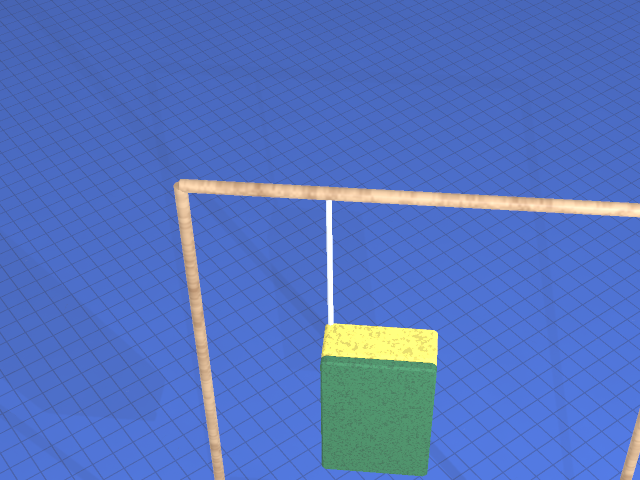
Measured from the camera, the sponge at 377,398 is 57 cm away.
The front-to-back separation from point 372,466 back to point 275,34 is 68 cm.
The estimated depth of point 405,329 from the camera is 57 cm.
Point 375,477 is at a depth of 83 cm.
